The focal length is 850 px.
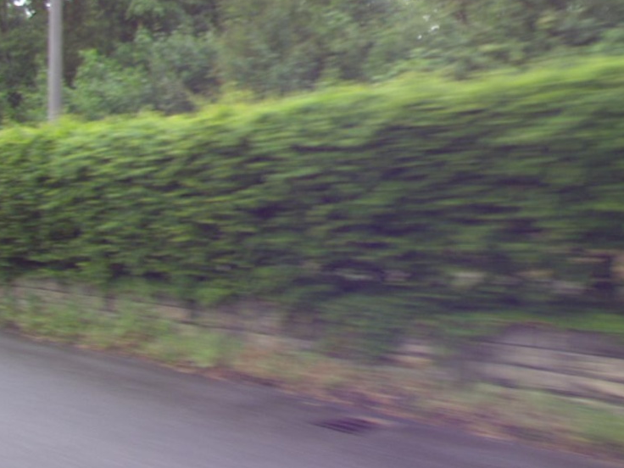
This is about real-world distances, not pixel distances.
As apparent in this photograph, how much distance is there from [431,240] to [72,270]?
22.9 feet

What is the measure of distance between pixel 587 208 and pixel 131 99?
20.3m

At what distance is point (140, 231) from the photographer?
9836mm

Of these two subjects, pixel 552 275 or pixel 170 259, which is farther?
pixel 170 259

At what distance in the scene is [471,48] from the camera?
16.2 m

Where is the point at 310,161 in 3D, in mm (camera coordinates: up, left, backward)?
(616, 6, -7403)

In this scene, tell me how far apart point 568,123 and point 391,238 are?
1.97 meters

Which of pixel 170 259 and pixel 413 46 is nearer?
pixel 170 259

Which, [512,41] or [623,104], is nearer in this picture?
[623,104]

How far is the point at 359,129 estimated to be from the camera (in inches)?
277

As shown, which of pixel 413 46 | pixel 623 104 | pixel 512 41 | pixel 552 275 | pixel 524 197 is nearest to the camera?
pixel 623 104

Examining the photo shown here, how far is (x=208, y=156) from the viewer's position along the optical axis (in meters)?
8.74

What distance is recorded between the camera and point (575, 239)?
5720mm

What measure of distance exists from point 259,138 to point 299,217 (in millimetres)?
940

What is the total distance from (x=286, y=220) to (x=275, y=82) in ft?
32.7

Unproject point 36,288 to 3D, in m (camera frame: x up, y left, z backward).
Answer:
(-0.75, 3.90, -12.32)

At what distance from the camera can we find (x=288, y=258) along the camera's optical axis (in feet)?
27.0

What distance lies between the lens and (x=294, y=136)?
7538 millimetres

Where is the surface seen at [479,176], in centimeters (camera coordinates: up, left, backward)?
(43, -129, -643)

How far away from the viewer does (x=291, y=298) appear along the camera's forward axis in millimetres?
8345

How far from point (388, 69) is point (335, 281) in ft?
30.5

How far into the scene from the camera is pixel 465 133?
6213 mm

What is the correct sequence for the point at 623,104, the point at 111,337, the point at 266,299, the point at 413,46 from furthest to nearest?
the point at 413,46, the point at 111,337, the point at 266,299, the point at 623,104
